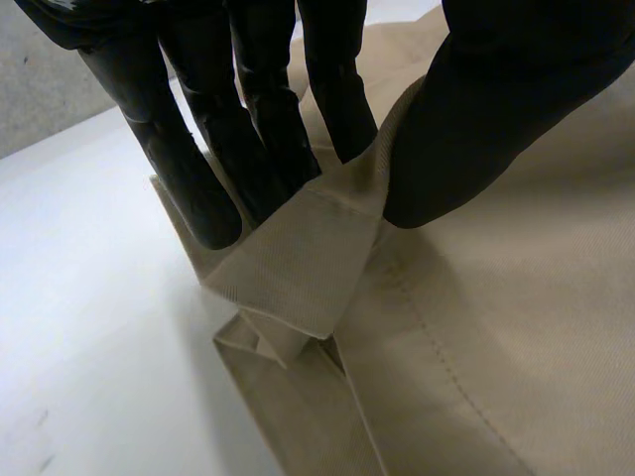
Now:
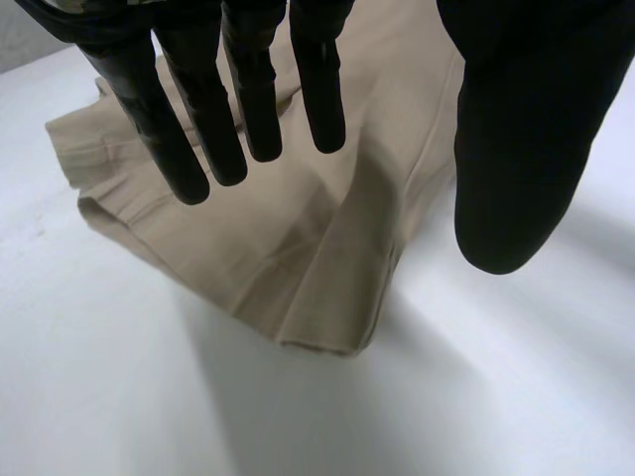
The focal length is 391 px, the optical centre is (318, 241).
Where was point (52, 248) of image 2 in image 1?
out of view
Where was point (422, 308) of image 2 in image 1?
out of view
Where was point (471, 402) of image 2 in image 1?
out of view
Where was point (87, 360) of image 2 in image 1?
out of view
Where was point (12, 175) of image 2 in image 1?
[4, 313]
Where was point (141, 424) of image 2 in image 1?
out of view
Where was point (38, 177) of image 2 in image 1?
[44, 318]
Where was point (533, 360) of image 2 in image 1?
out of view
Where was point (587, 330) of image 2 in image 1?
out of view
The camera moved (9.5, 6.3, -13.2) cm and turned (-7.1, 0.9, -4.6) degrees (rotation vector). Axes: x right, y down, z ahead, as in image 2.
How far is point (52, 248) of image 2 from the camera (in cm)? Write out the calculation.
Same point in image 1: out of view, so can't triangulate
Estimated depth ~ 27.0 cm
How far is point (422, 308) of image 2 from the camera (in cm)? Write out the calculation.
Same point in image 1: out of view, so can't triangulate
Estimated depth ~ 19.2 cm
